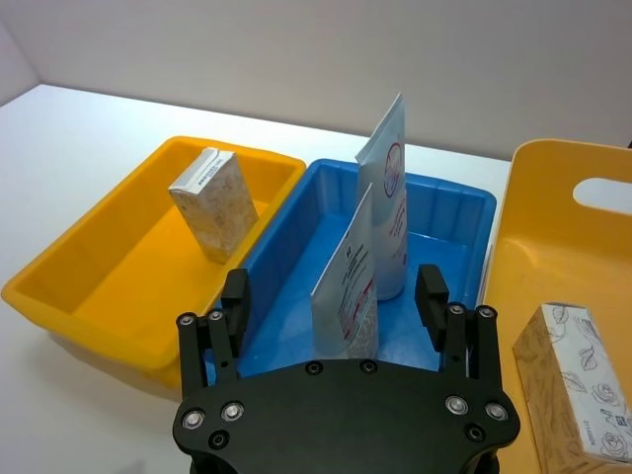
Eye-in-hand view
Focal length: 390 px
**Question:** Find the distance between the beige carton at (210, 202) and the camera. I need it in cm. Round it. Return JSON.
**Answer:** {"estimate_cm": 35}

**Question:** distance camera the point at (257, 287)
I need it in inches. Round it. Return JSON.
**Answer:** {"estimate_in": 13}

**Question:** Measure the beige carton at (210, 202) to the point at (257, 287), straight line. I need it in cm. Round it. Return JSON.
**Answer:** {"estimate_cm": 9}

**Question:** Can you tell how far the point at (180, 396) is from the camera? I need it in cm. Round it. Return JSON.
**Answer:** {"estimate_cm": 32}

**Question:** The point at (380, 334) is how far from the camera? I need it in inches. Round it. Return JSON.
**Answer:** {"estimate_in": 14}

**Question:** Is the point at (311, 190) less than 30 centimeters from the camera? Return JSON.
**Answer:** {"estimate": false}

